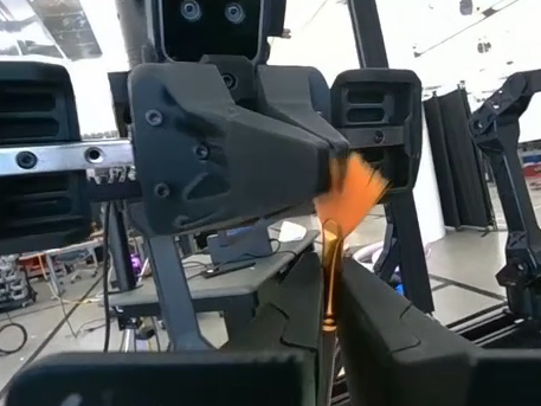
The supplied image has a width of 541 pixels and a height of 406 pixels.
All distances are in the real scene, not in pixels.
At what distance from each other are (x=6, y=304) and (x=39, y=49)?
10.502 ft

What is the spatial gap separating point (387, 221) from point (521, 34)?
5109 millimetres

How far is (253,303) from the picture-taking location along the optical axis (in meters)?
0.862

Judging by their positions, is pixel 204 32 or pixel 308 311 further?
pixel 204 32

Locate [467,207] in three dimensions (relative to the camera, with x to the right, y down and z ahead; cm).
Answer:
(234.7, 5.6, 443.9)

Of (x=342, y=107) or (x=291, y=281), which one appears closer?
(x=291, y=281)

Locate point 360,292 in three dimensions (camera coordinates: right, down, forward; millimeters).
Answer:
(19, 19, 79)

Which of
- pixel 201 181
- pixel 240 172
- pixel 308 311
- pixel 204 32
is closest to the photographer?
pixel 308 311

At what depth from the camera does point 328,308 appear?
0.309 ft

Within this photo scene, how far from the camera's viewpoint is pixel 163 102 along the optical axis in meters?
0.129

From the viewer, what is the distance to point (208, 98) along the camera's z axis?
13.1 centimetres

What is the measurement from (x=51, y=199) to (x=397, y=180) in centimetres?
15.5

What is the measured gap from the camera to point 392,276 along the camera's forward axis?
61.8cm

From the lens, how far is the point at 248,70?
160 millimetres

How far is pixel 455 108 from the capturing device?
4305 millimetres

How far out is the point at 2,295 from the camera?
477.0 cm

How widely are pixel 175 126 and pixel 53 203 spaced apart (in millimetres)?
55
